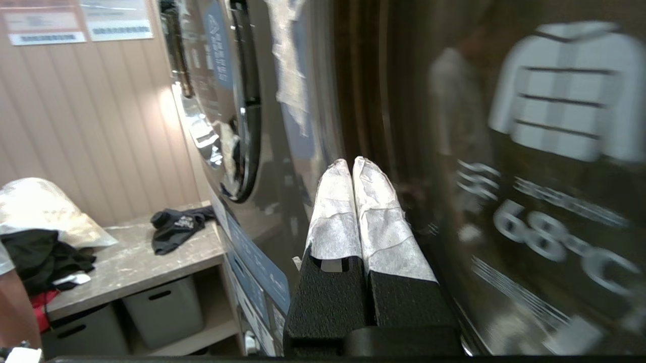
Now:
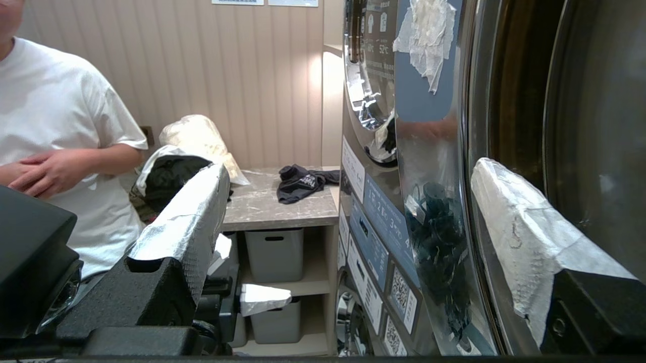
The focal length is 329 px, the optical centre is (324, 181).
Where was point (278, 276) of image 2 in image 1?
[176, 333]
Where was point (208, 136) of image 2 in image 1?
[48, 200]
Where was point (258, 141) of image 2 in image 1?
[118, 192]
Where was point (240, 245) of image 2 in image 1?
[120, 315]
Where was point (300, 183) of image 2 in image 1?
[176, 227]
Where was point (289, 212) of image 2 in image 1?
[168, 263]
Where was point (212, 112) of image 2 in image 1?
[48, 171]
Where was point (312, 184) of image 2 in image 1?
[190, 226]
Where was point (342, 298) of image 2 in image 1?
[249, 337]
